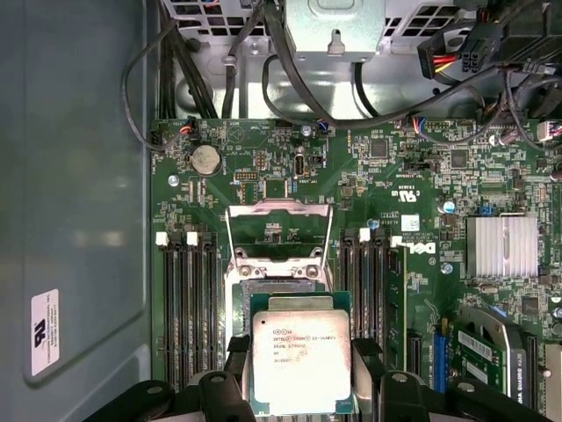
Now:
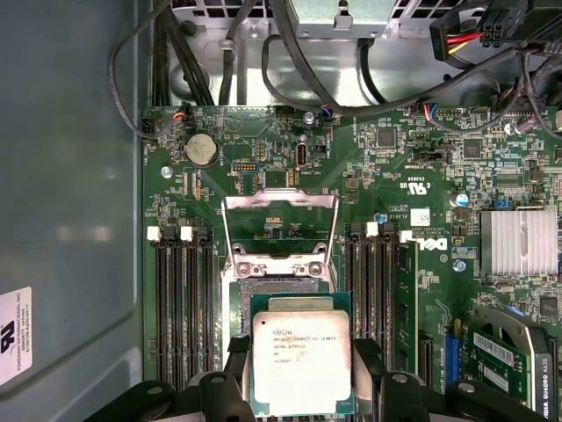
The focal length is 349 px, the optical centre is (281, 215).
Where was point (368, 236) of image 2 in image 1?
[361, 240]
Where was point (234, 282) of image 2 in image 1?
[237, 284]
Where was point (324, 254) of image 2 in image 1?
[320, 258]
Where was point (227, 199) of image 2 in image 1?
[231, 208]
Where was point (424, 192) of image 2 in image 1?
[414, 199]
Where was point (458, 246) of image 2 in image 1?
[446, 250]
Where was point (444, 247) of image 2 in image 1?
[433, 251]
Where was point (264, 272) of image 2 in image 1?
[265, 275]
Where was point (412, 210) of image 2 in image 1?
[402, 216]
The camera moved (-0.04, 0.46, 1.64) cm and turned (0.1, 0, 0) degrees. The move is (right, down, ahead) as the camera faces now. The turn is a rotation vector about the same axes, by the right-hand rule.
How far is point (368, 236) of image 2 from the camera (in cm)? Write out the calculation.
In image 1: (361, 240)
Lens distortion: small
Without the rotation = (361, 240) rotated by (-0.1, 0, 0) degrees = (361, 241)
Parallax in x = 361 - 368 = -7 px, too small to triangulate
Estimated depth ≈ 22.1 cm
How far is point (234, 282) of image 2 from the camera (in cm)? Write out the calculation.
In image 1: (237, 284)
Lens distortion: small
Without the rotation = (237, 284) rotated by (-0.1, 0, 0) degrees = (237, 285)
Parallax in x = 237 - 234 = 3 px, too small to triangulate
Estimated depth ≈ 22.9 cm
